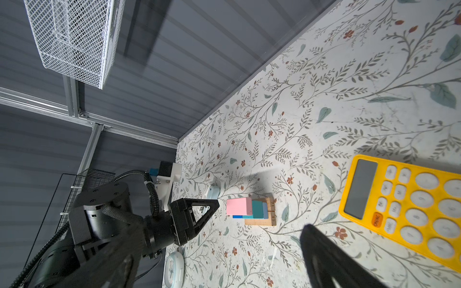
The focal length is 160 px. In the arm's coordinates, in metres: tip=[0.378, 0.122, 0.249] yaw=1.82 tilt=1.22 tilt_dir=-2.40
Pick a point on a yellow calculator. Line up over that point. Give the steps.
Yellow calculator: pixel (402, 199)
Going straight down, the gripper lands at: (358, 233)
Gap right in the picture ≈ 0.060 m
Gap up in the picture ≈ 0.031 m
Picture right, in the arm's axes = (cos(yaw), sin(yaw)) = (cos(1.82), sin(1.82)) = (-0.247, 0.969)
Picture up, in the arm's axes = (-sin(yaw), cos(yaw)) = (-0.969, -0.247)
Move = gap right * picture right + gap up * picture up = 0.060 * (-0.247, 0.969) + 0.031 * (-0.969, -0.247) = (-0.045, 0.050) m
Target = tip + move = (0.378, 0.122) + (-0.045, 0.050) = (0.333, 0.172) m
Distance to move = sqrt((-0.045)^2 + 0.050^2) = 0.067 m
Lined up before the move (within 0.02 m)? 0.067 >= 0.02, so no
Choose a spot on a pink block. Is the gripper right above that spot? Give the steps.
Pink block: pixel (239, 206)
Going straight down, the gripper lands at: (358, 233)
Gap right in the picture ≈ -0.156 m
Gap up in the picture ≈ 0.046 m
Picture right, in the arm's axes = (cos(yaw), sin(yaw)) = (cos(1.82), sin(1.82)) = (-0.247, 0.969)
Picture up, in the arm's axes = (-sin(yaw), cos(yaw)) = (-0.969, -0.247)
Move = gap right * picture right + gap up * picture up = -0.156 * (-0.247, 0.969) + 0.046 * (-0.969, -0.247) = (-0.006, -0.163) m
Target = tip + move = (0.378, 0.122) + (-0.006, -0.163) = (0.372, -0.041) m
Distance to move = sqrt((-0.006)^2 + (-0.163)^2) = 0.163 m
Lined up (within 0.02 m)? 0.163 >= 0.02, so no
